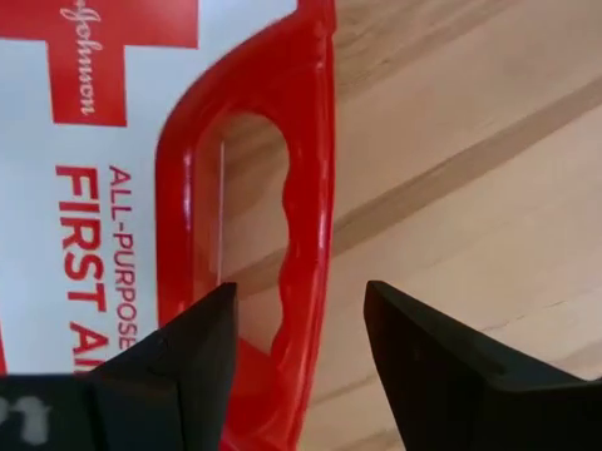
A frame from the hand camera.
What is the direct line distance between the surface at (x=271, y=130) and the surface at (x=563, y=30)? No need to be exact. Answer in a sentence.
That's roughly 12 centimetres.
How far into the scene is the surface at (x=403, y=348), counting from the camera? No need to be exact. Tell me briefly.
Depth: 8 centimetres.
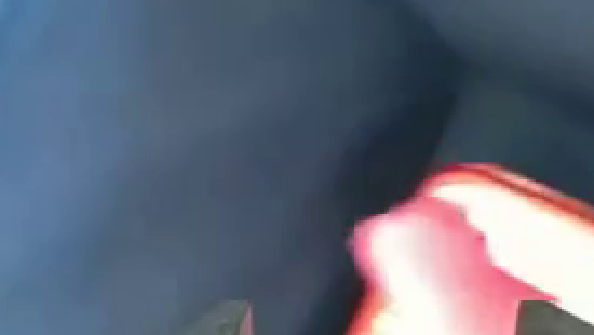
What is the direct line distance between the surface at (x=85, y=126) and the surface at (x=582, y=333)? No need to be exact. Answer in a sentence.
That's roughly 17 centimetres.
How far into the scene is the surface at (x=182, y=290), counting from the camera? No need to be exact. Tell me briefly.
Depth: 29 centimetres.
